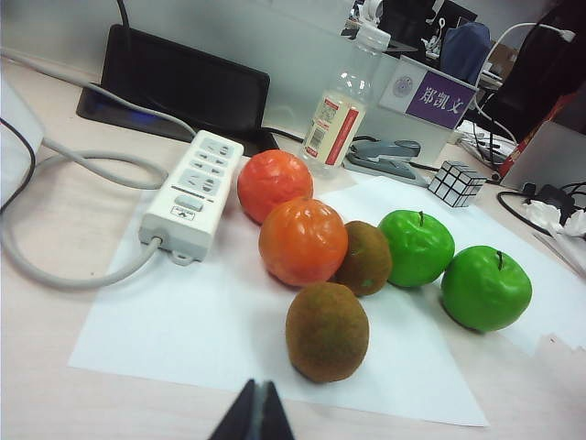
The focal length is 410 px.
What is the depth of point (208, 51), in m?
0.608
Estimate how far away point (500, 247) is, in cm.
63.3
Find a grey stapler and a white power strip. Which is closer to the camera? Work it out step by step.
Grey stapler: at (377, 158), depth ≈ 69.5 cm
White power strip: at (184, 213), depth ≈ 33.5 cm
Comparison: 33.5 < 69.5
Closer to the camera: white power strip
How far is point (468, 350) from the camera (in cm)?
39.0
